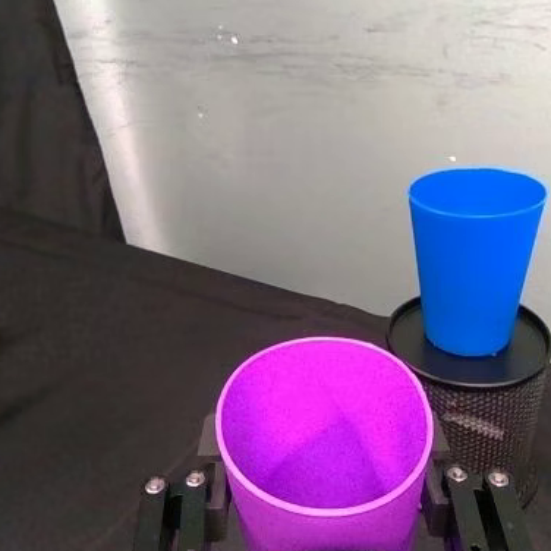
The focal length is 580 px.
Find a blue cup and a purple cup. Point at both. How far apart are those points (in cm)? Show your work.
Blue cup: at (474, 230), depth ≈ 25.1 cm
Purple cup: at (324, 419), depth ≈ 16.3 cm
Offset across the image ≈ 9.1 cm
Depth offset = 25.1 - 16.3 = 8.8 cm
Distance = √(offset across the image² + depth offset²) = √(9.1² + 8.8²) = 12.7 cm
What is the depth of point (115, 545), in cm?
32.0
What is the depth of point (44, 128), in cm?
89.9
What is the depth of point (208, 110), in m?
0.901
